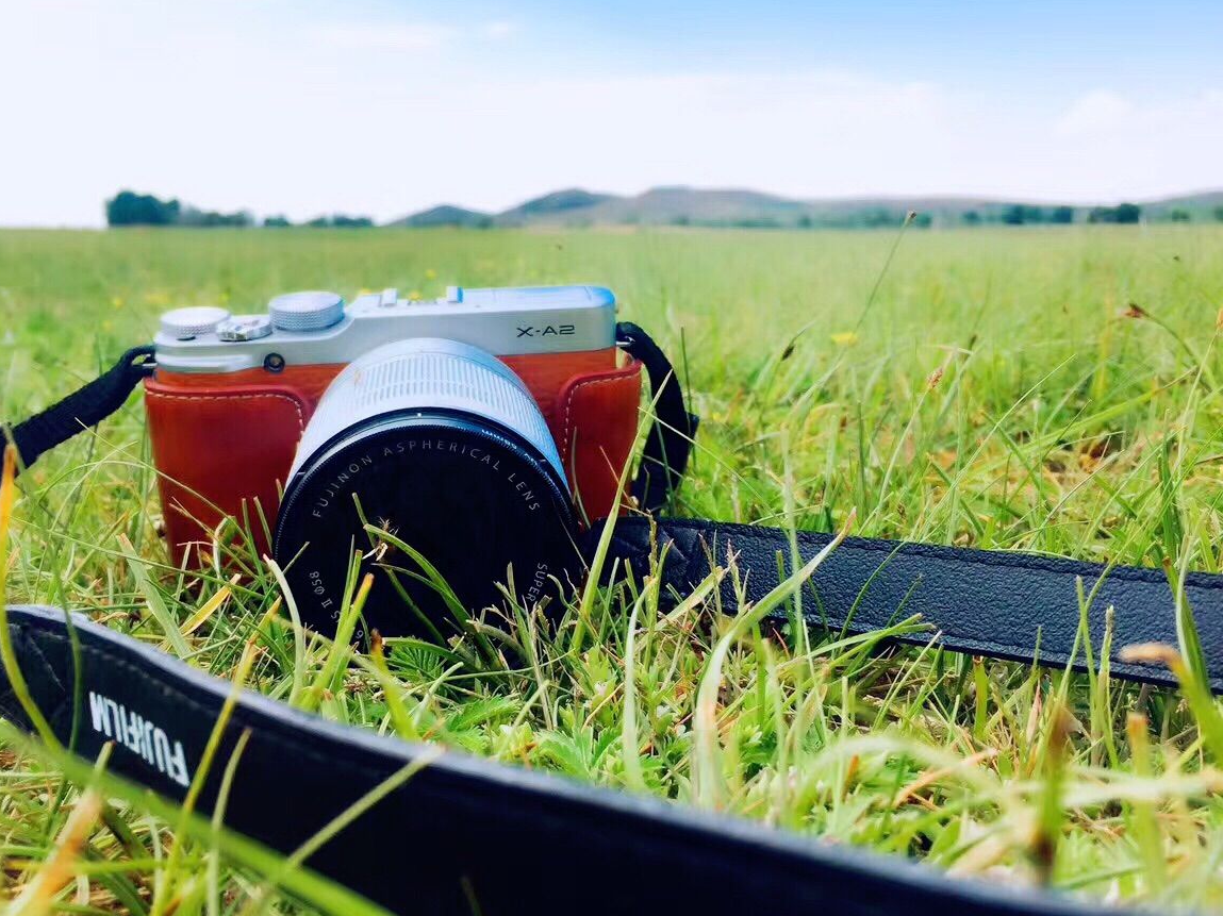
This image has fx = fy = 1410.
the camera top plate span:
11.7 cm.
